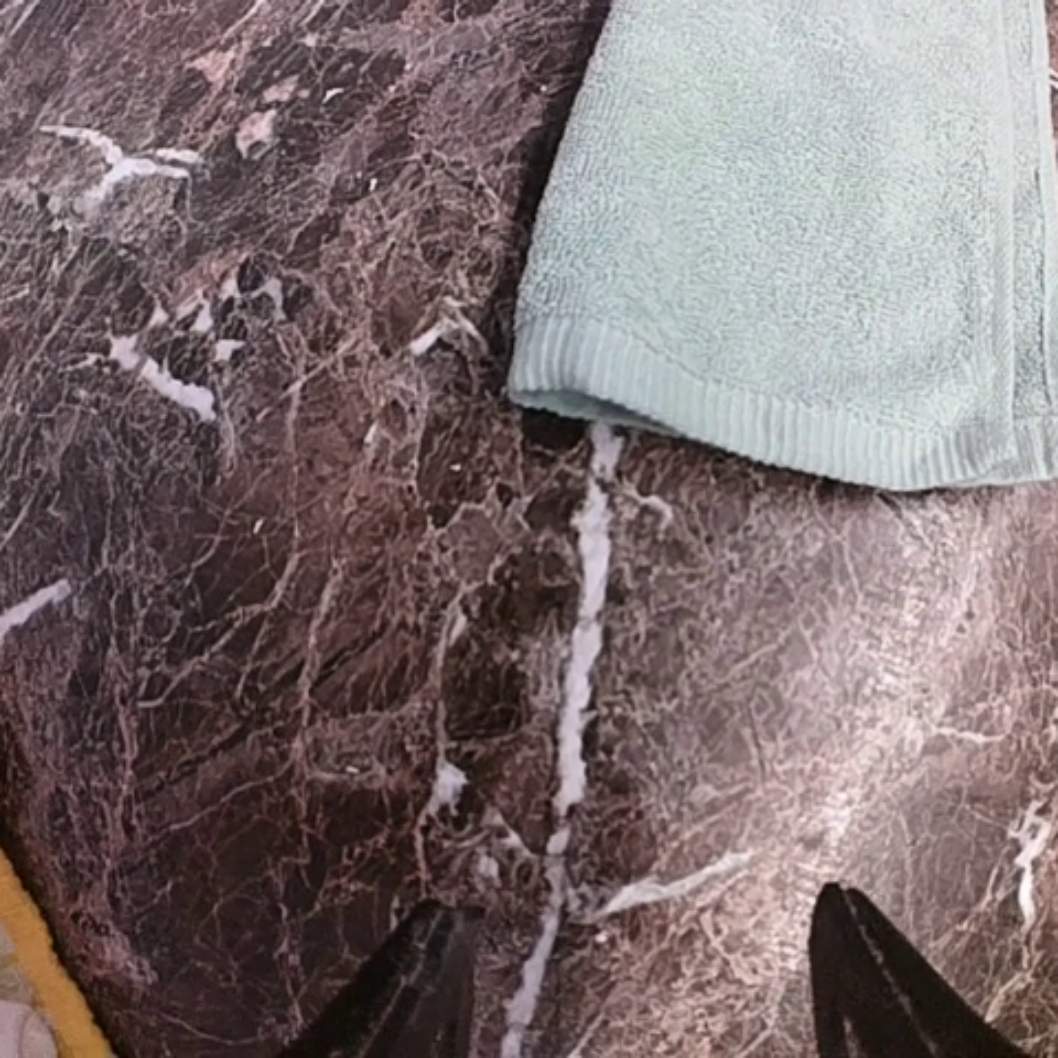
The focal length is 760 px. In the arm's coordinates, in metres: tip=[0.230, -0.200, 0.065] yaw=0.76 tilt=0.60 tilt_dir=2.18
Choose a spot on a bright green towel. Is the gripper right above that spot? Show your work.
Bright green towel: at (799, 263)
Where the gripper would land: (614, 841)
Offset right in the picture ≈ 0.045 m
Offset up in the picture ≈ 0.128 m
Picture right, in the arm's axes = (cos(yaw), sin(yaw)) = (cos(0.76), sin(0.76)) = (0.725, 0.689)
Picture up, in the arm's axes = (-sin(yaw), cos(yaw)) = (-0.689, 0.725)
Move = offset right · picture right + offset up · picture up = 0.045 · (0.725, 0.689) + 0.128 · (-0.689, 0.725) = (-0.056, 0.124) m
Goal = tip + move = (0.230, -0.200) + (-0.056, 0.124) = (0.174, -0.076) m
Distance to move = √((-0.056)² + 0.124²) = 0.136 m
Lined up (within 0.02 m)? 0.136 ≥ 0.02, so no
